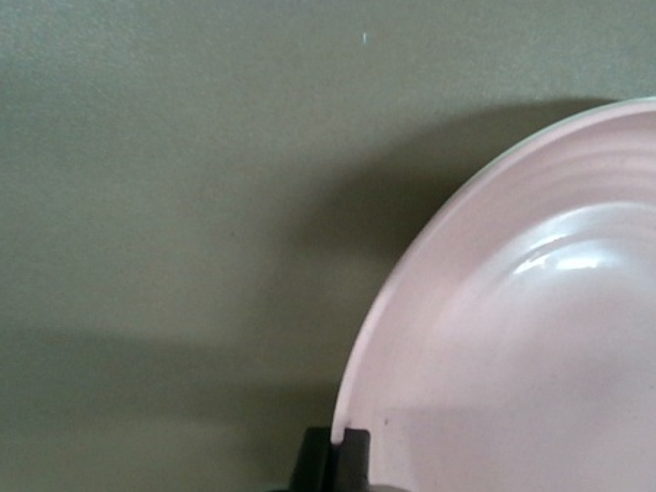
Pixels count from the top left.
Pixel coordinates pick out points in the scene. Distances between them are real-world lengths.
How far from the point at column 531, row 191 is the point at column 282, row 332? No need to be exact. 94 millimeters.
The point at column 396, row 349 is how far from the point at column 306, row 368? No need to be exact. 40 millimeters.
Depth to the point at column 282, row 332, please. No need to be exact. 196 millimeters.
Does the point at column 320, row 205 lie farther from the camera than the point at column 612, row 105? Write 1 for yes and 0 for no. 1
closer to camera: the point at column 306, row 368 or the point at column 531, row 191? The point at column 531, row 191.
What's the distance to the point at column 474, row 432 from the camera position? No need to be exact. 191 millimeters.
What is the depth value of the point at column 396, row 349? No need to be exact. 173 millimeters.
